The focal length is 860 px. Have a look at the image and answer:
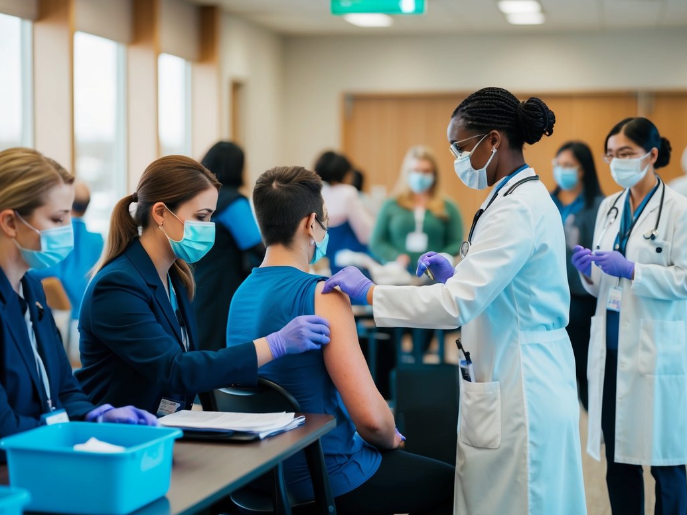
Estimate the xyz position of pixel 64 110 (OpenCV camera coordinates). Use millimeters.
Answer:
(-1932, -1017, 5945)

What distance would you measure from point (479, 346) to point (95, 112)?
538 centimetres

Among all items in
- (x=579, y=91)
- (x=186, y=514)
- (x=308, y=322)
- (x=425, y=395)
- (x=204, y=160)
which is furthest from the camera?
(x=579, y=91)

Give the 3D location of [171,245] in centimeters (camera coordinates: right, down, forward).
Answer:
(-44, -3, 219)

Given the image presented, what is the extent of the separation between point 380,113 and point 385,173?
2.24ft

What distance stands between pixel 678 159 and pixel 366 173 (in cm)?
337

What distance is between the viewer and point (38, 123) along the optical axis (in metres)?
5.93

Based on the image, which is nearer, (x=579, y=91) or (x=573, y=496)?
(x=573, y=496)

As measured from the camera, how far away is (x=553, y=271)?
209cm

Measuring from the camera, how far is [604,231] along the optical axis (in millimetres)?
2923

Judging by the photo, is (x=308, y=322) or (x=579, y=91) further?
(x=579, y=91)

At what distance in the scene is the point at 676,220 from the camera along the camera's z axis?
8.78 feet

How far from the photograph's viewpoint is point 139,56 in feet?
23.2

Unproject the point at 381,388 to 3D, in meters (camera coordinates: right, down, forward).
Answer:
(0.21, 0.71, 4.70)

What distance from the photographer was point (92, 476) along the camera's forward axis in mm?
1301

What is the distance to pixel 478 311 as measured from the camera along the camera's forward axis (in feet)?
6.62

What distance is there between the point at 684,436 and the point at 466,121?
124 cm

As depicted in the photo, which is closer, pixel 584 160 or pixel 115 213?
pixel 115 213

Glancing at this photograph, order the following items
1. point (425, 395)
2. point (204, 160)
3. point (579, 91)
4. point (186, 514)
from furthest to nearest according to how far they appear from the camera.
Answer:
1. point (579, 91)
2. point (204, 160)
3. point (425, 395)
4. point (186, 514)

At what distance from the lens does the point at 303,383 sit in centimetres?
204

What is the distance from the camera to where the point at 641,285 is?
2601mm

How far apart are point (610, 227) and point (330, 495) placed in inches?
58.0

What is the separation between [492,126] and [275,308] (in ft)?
2.27
